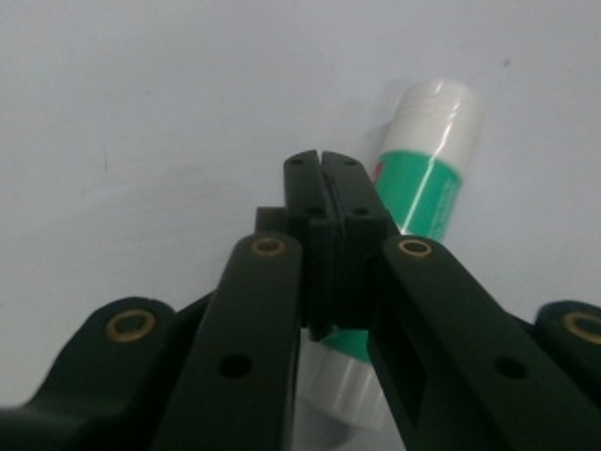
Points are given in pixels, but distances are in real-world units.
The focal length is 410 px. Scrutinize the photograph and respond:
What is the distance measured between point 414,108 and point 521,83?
5.3cm

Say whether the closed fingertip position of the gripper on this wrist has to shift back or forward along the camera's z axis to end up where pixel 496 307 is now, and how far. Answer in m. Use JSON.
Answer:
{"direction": "back", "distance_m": 0.042}

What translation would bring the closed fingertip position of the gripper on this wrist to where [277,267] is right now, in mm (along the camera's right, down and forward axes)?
(-6, 12, -34)

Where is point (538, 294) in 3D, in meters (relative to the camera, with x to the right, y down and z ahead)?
(0.074, 0.021, 0.128)

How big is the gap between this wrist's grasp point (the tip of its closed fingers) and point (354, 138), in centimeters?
4.1

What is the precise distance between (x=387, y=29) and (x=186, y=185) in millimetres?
92

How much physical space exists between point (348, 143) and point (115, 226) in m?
0.08

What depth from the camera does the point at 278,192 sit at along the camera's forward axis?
129 millimetres

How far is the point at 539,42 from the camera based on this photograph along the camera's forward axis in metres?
0.15

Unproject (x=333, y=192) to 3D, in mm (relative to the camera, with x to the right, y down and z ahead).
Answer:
(8, -8, 94)

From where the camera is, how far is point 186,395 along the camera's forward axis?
1.94 inches

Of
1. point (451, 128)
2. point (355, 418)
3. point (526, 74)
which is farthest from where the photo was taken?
point (526, 74)

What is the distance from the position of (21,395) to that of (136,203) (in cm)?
6.1

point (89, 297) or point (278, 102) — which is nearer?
point (89, 297)

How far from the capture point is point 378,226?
0.08m

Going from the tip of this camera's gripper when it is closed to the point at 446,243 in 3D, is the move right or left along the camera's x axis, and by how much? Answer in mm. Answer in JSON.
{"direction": "right", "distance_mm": 44}

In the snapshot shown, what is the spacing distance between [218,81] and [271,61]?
2.0 cm

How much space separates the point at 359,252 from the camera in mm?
84

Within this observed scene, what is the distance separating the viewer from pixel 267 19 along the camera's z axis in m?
0.14

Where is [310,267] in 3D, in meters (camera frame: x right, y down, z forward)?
(0.002, 0.009, 0.084)

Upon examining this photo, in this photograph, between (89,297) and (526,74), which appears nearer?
(89,297)

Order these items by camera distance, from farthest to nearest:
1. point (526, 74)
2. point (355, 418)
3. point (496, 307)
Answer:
point (526, 74)
point (355, 418)
point (496, 307)

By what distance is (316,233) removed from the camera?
0.272ft

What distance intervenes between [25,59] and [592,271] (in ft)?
0.65

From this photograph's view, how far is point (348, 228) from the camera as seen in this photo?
0.272 feet

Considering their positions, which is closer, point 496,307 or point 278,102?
point 496,307

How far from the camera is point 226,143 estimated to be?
13.2 centimetres
